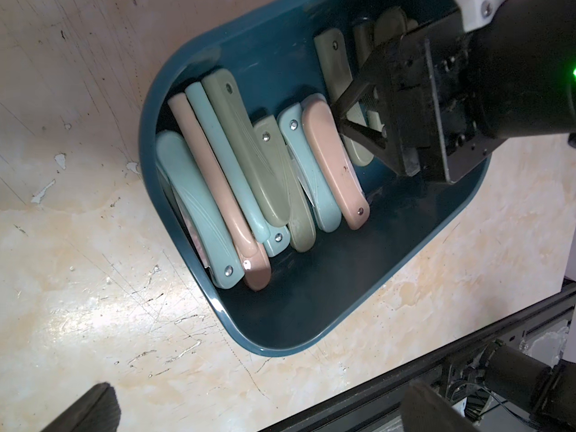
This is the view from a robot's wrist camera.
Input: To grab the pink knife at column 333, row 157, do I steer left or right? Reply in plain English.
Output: Right for the pink knife at column 333, row 157.
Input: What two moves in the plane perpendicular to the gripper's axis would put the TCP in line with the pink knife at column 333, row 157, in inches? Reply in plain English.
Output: You'd move 2.2 inches right and 1.4 inches up.
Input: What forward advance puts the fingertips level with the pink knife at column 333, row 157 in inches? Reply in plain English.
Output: 6.0 inches in the pointing direction.
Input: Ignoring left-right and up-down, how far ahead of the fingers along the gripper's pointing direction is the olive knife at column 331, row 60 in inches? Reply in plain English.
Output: About 7.1 inches, forward only.
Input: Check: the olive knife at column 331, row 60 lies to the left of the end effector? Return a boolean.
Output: False
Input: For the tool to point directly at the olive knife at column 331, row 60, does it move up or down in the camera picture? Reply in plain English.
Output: Go up.
